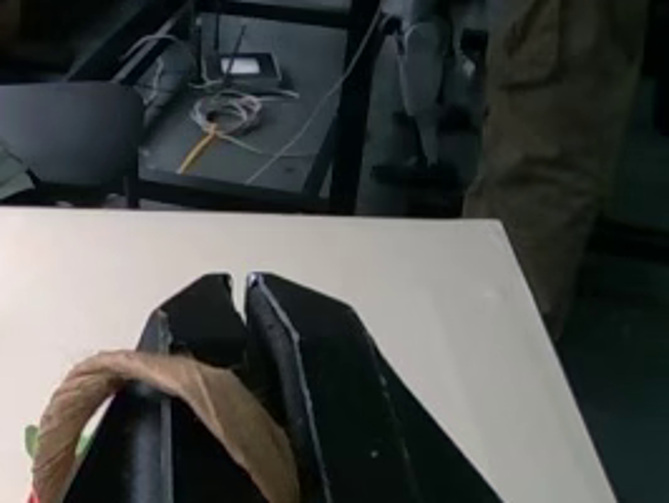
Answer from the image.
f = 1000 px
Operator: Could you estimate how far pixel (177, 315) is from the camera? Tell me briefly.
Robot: Depth: 0.080 m.
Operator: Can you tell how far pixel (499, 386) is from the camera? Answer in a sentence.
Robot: The depth is 0.534 m.
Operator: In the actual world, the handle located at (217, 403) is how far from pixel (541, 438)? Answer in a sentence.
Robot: My estimate is 0.456 m.
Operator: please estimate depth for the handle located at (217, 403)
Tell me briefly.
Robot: Looks like 0.069 m.
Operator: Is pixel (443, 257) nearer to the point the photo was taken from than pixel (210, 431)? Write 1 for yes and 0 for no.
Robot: 0
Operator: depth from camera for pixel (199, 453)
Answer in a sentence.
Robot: I'd estimate 0.067 m.
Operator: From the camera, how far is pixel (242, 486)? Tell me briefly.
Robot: Around 0.066 m.
